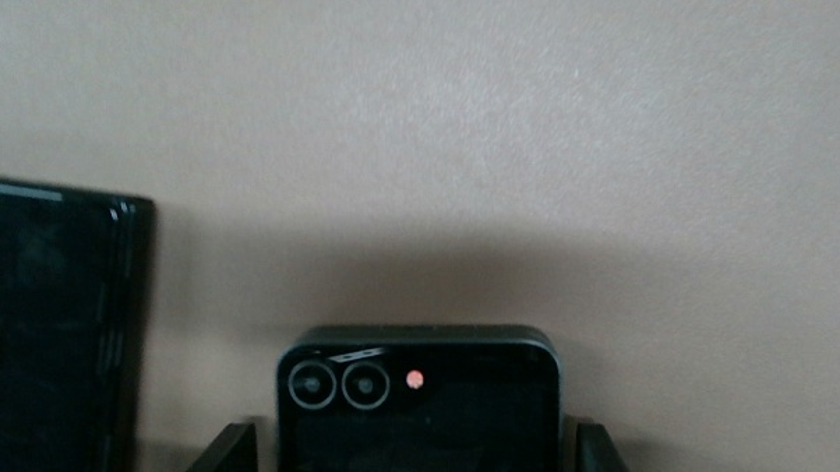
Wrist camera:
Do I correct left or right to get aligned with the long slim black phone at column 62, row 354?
Left.

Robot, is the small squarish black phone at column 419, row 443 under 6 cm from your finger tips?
Yes.

